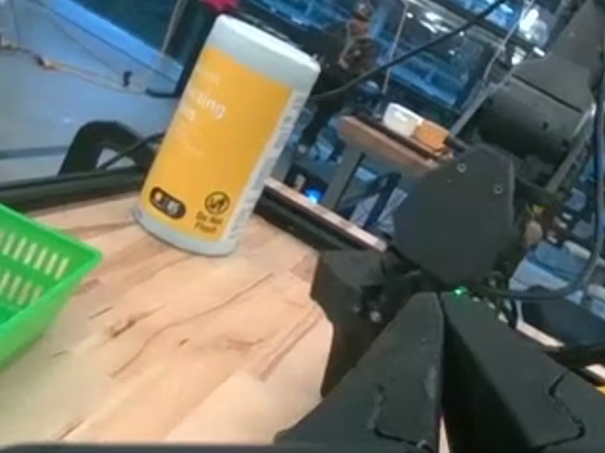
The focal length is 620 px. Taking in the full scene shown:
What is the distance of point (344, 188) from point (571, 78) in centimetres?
169.6

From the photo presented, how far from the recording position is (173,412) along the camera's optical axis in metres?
0.402

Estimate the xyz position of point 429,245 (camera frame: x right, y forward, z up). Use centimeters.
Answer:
(7.2, 34.3, -1.1)

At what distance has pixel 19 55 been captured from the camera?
3741 mm

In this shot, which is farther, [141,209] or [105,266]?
[141,209]

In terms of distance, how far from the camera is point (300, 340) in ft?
1.823

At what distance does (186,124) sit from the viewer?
1.929 ft

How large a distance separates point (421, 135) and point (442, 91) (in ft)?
5.732

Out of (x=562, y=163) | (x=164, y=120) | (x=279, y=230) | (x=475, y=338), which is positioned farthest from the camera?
(x=164, y=120)

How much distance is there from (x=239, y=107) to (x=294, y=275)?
20.2cm

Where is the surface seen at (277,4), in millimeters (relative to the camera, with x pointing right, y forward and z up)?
(-160, 4274, 1531)

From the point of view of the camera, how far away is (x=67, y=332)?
16.91 inches

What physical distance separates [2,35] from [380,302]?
407.7 cm

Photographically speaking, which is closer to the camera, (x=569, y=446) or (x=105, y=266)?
(x=569, y=446)

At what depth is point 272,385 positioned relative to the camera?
47.2 centimetres

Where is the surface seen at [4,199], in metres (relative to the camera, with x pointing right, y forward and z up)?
(-0.236, 0.529, 0.022)

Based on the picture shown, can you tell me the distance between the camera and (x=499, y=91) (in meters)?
0.409

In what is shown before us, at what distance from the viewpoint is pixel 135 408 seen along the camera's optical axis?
1.278 feet

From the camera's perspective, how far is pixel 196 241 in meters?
0.613

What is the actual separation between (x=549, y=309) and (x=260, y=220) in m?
1.629

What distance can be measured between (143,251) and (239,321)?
0.376 feet

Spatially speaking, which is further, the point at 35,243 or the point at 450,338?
the point at 35,243

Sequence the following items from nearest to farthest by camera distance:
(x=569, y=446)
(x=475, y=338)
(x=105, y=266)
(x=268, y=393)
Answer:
(x=569, y=446) < (x=475, y=338) < (x=268, y=393) < (x=105, y=266)
